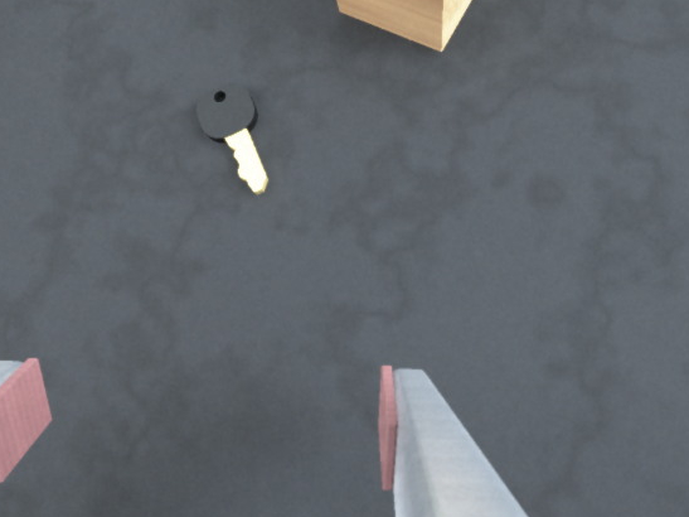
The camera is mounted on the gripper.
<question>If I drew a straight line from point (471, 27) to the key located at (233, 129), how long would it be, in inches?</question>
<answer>~3.2 inches</answer>
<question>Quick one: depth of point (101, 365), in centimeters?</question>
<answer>~16.0 centimeters</answer>
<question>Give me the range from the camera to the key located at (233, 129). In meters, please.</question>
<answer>~0.168 meters</answer>
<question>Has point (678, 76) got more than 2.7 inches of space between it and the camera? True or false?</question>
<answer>true</answer>
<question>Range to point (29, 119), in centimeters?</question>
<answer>~18.5 centimeters</answer>
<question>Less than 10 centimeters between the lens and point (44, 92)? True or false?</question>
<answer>false</answer>
